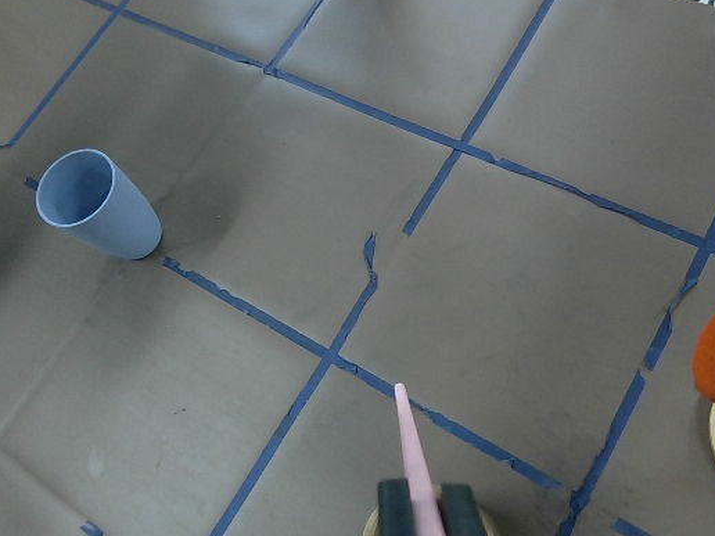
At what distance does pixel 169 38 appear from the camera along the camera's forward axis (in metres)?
0.783

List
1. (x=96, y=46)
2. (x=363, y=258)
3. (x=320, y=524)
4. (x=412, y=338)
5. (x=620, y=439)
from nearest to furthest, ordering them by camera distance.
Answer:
(x=620, y=439) < (x=320, y=524) < (x=412, y=338) < (x=363, y=258) < (x=96, y=46)

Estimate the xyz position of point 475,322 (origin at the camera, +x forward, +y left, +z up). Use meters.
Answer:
(0.556, -0.104, -0.047)

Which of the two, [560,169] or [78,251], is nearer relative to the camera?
[560,169]

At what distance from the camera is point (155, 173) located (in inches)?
27.91

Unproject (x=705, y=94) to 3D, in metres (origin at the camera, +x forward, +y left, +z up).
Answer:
(0.583, -0.321, 0.160)

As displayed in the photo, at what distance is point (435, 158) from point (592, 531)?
0.358m

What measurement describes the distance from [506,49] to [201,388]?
1.484 feet

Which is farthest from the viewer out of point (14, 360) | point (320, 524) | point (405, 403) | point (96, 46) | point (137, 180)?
point (96, 46)

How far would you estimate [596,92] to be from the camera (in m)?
0.612

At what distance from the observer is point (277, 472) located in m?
0.549

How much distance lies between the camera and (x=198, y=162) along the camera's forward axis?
70.0cm

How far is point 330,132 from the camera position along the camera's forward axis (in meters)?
0.672

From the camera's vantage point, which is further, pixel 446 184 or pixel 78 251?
pixel 78 251

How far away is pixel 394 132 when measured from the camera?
2.141 feet

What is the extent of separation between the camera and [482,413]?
524 mm

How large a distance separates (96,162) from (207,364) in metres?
0.216

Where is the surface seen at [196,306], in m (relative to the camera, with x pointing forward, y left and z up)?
(0.632, 0.158, -0.038)

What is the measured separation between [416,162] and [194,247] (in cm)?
24.0

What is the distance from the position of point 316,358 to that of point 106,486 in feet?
0.735

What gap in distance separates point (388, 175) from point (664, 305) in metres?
0.279

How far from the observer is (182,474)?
57.0cm

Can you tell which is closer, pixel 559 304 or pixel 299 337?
pixel 559 304
